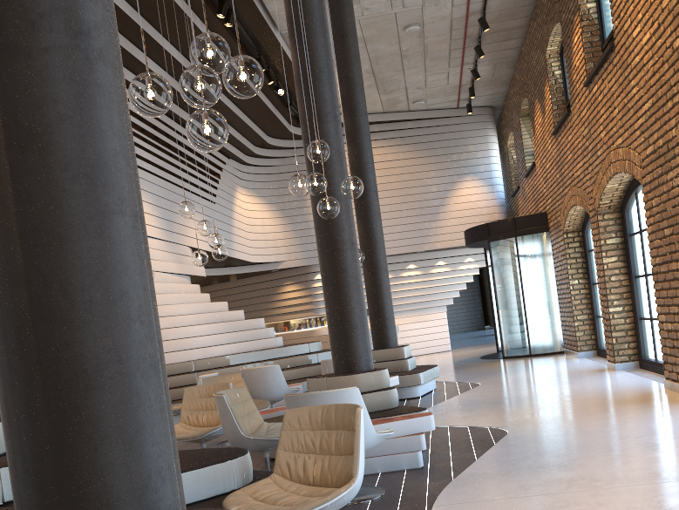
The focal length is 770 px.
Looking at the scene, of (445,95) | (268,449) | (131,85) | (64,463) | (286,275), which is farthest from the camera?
(286,275)

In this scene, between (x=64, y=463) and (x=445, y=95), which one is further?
(x=445, y=95)

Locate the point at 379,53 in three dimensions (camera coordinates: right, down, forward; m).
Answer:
(0.77, -3.79, 15.17)

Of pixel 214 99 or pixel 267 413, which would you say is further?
pixel 267 413

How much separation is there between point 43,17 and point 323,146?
3.97 metres

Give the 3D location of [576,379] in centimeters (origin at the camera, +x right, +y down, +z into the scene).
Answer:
(317, 166, 1011)

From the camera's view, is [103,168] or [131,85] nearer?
[103,168]

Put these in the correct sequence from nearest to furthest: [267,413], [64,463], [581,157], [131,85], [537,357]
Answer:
[64,463], [131,85], [267,413], [581,157], [537,357]

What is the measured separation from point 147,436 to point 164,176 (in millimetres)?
11835

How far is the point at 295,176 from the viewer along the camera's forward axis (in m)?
5.71

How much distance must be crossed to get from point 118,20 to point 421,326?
12.4 meters

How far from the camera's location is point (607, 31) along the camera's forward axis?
33.9ft

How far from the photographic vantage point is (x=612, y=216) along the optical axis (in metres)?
10.7

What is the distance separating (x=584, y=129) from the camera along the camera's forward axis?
10953mm

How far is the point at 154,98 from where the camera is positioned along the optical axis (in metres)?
3.02

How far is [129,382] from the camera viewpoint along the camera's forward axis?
65.4 inches

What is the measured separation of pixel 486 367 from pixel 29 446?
12.9 m

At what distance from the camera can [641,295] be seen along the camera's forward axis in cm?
1025

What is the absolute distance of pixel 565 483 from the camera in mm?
4611

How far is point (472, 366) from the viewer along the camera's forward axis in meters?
14.6

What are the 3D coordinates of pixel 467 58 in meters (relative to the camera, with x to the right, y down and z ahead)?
(2.61, -3.94, 16.18)

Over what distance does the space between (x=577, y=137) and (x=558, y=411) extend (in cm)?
523

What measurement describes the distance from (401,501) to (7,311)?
359 cm
